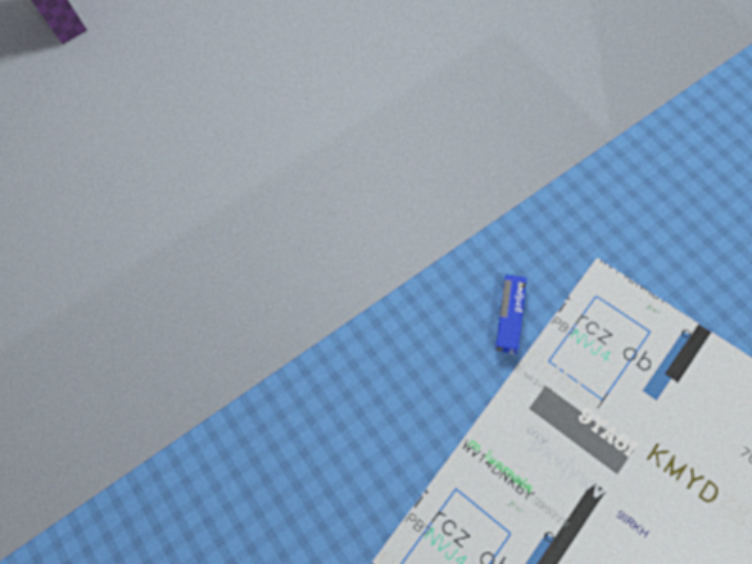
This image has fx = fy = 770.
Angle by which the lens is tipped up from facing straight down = 20 deg
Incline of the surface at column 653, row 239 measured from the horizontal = 0 deg
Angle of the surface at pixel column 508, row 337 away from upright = 90 deg
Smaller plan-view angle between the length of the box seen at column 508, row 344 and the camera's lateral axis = 79 deg
